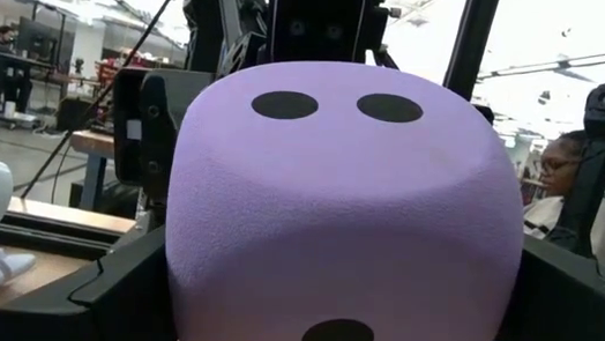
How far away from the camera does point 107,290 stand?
6.5 cm

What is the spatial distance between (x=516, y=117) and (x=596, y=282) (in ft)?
13.469

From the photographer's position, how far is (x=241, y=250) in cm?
7.2

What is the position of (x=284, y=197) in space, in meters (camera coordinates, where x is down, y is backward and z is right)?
(0.005, -0.071, -0.003)

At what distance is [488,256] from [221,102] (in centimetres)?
7.1

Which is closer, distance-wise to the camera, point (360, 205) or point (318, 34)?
point (360, 205)

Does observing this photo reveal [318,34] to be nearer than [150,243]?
No

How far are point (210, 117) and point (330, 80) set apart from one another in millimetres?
35

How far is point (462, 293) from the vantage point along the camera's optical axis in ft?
0.253

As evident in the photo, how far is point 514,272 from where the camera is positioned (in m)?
0.081

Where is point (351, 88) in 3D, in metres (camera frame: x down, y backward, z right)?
(-0.022, -0.101, 0.013)

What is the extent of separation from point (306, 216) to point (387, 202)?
15 millimetres

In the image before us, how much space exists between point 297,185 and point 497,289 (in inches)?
1.92

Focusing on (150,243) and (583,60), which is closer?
(150,243)

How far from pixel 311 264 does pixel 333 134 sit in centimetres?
3.0

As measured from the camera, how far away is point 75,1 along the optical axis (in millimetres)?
4031

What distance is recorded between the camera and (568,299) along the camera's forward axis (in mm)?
72

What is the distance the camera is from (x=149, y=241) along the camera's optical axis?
0.288 feet

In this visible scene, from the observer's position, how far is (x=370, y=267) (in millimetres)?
73

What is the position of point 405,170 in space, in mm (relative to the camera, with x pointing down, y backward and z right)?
(0, -77, 21)

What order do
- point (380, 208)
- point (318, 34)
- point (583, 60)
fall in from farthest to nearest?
point (583, 60) > point (318, 34) > point (380, 208)

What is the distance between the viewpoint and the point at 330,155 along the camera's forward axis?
0.079 metres

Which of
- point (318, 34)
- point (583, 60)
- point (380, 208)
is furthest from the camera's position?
point (583, 60)
